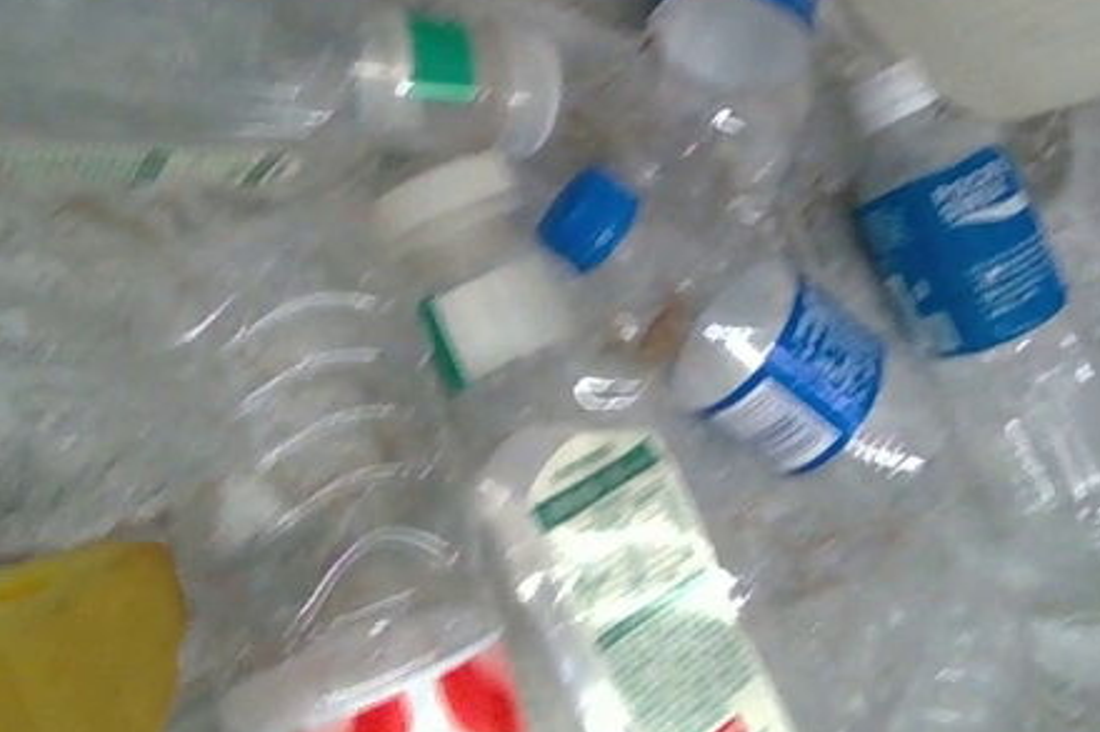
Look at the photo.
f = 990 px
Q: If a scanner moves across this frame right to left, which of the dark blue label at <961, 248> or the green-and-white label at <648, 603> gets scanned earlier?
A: the dark blue label
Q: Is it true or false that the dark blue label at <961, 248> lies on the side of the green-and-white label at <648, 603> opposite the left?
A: true
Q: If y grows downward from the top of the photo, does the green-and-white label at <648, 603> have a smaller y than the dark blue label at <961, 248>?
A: no
